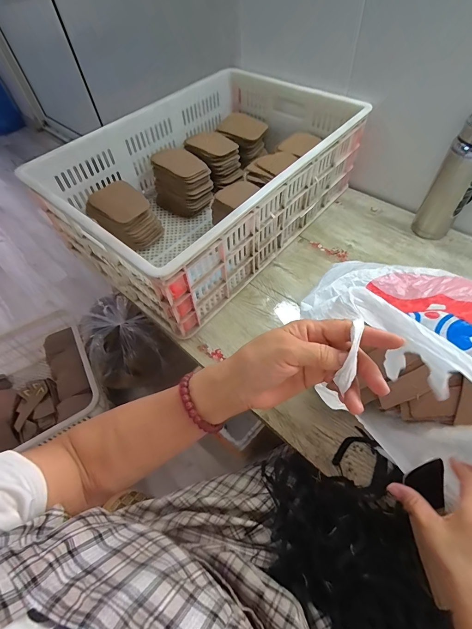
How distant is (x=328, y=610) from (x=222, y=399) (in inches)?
11.54

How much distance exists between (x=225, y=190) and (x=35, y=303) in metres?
1.277

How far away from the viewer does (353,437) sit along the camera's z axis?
1.445 ft

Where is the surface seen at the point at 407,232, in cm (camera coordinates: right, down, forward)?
(39.0, -18.8, 68.7)

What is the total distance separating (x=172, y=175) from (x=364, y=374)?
2.103ft

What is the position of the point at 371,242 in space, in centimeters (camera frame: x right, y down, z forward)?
(30.2, -16.0, 67.2)

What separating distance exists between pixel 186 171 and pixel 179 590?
766 mm

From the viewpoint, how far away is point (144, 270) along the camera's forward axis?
40.4cm

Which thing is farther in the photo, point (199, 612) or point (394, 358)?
point (394, 358)

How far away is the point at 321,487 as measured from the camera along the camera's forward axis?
40.4cm

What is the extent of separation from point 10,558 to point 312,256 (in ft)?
2.080

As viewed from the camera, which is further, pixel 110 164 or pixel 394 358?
pixel 110 164

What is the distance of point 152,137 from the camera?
74.0 cm

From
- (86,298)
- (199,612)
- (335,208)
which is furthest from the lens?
(86,298)

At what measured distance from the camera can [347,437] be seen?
0.443m

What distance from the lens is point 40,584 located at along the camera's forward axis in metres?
0.173

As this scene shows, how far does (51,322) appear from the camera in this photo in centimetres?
112.0

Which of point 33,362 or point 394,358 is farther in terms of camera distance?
point 33,362

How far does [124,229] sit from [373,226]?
56.1 centimetres

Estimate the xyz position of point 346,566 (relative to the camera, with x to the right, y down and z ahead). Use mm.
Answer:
(126, 289, 346)

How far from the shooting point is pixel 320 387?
0.349 meters

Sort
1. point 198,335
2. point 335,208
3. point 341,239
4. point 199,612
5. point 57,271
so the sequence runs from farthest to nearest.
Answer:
point 57,271 → point 335,208 → point 341,239 → point 198,335 → point 199,612

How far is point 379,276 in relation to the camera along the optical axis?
1.393 feet
